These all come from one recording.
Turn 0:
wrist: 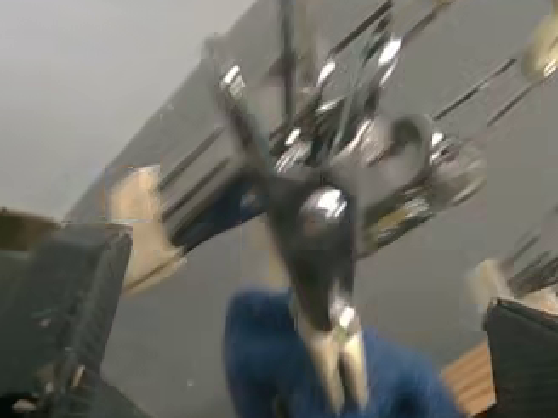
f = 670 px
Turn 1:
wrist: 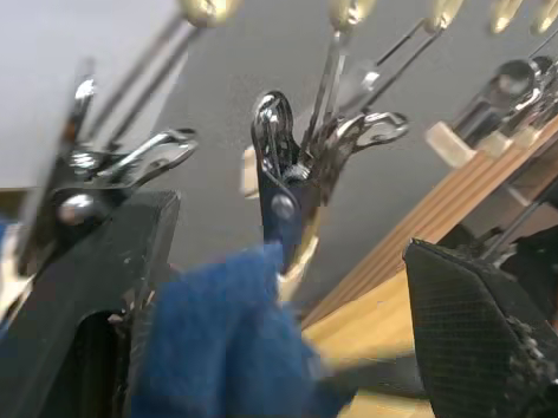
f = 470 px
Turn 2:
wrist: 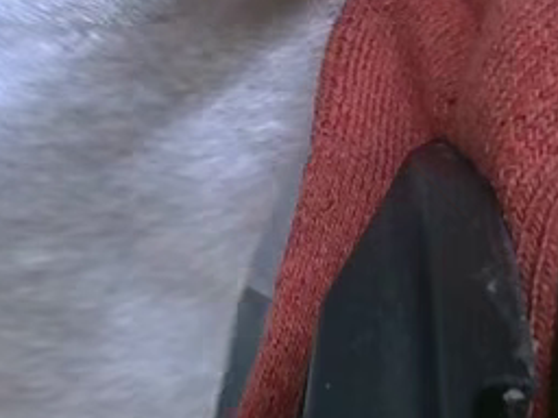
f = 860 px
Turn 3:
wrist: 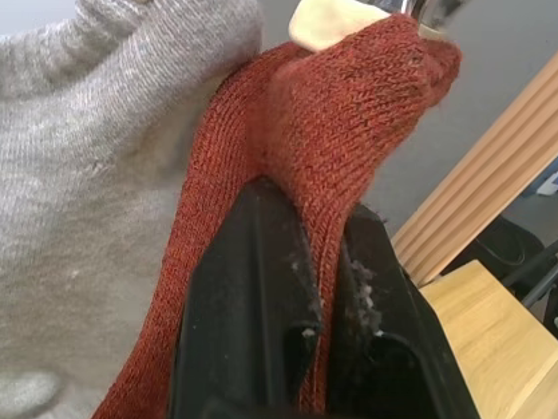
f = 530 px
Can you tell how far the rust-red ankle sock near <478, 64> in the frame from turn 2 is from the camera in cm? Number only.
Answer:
7.8
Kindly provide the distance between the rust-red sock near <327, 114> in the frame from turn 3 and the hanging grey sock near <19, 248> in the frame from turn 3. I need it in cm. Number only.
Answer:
7.6
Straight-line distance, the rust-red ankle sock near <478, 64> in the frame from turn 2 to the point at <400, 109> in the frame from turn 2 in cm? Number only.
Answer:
2.0
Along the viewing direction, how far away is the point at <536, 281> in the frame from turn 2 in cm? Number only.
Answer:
6.9
